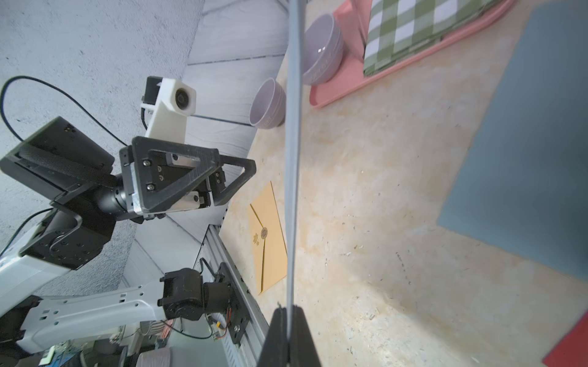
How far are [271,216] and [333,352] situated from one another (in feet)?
0.84

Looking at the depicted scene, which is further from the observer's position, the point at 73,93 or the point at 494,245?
the point at 73,93

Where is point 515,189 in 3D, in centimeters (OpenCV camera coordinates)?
(19.8, -0.5, 18.0)

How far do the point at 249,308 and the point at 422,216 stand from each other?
1.192 ft

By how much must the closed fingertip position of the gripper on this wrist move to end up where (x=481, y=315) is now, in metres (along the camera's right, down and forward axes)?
(0.165, 0.046, 0.083)

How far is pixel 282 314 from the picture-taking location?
8.6 centimetres

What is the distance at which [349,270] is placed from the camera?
0.926 ft

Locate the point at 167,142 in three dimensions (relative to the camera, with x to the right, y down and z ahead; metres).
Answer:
(-0.114, -0.045, 0.192)

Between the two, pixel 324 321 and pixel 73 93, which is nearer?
pixel 324 321

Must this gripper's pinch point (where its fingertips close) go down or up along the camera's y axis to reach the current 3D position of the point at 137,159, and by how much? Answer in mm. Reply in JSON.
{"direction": "up", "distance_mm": 80}

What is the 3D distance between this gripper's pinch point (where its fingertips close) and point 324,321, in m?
0.23

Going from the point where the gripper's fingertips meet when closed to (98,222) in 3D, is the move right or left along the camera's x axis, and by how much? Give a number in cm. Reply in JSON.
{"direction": "left", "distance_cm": 23.6}

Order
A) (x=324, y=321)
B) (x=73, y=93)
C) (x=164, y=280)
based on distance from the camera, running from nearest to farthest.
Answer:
(x=324, y=321), (x=164, y=280), (x=73, y=93)

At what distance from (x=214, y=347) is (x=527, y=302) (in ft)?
1.85

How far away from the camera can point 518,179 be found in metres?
0.18

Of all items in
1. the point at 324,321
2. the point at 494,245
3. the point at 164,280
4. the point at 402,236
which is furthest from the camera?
the point at 164,280

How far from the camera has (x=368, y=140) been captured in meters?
0.31

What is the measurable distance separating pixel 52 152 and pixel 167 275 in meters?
0.30

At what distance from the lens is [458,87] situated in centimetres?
23.4

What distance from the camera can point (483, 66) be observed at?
221 millimetres

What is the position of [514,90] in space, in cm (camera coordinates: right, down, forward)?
(21.5, -9.3, 19.7)

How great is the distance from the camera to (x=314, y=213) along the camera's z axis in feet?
1.18

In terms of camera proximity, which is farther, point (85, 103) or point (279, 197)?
point (85, 103)

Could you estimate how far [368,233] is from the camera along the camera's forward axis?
27.4cm

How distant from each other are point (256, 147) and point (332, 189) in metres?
0.34

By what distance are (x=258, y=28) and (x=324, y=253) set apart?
642 mm

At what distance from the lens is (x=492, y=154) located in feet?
0.65
